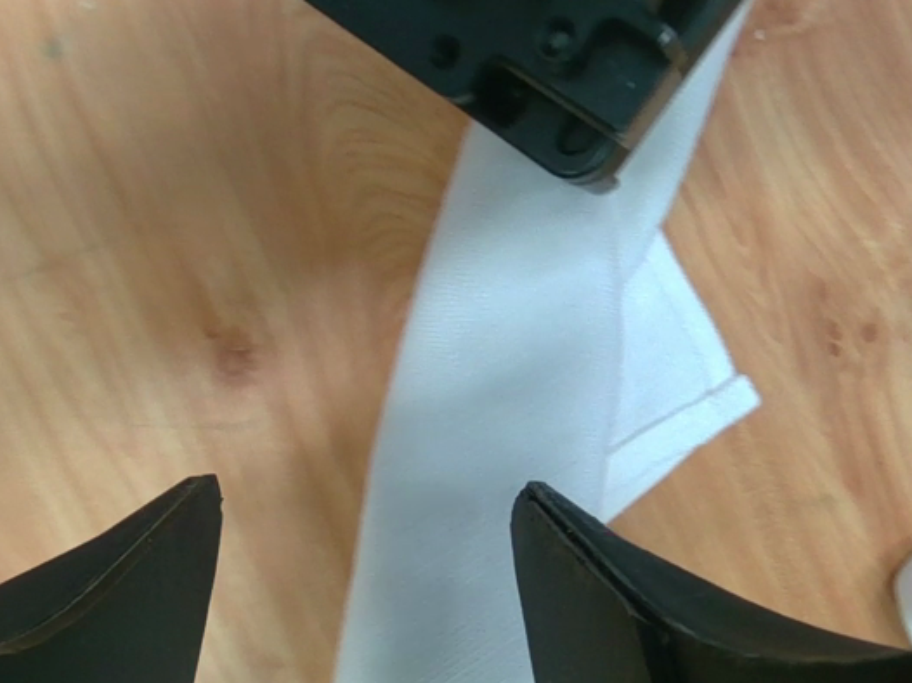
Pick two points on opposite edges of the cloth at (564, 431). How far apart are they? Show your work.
Physical span ≈ 8.3 cm
Edge pixels: (392, 384), (678, 462)
Apparent span = √((678 − 392)² + (462 − 384)²) = 296 px
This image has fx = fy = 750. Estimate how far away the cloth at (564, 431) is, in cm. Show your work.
Distance = focal length × physical span / apparent span = 750 × 8.3 / 296 = 21.0 cm
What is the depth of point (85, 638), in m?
0.081
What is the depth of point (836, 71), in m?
0.203
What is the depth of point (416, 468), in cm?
19.7
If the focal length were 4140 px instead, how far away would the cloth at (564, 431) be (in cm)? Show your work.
Distance = focal length × physical span / apparent span = 4140 × 8.3 / 296 = 116.1 cm
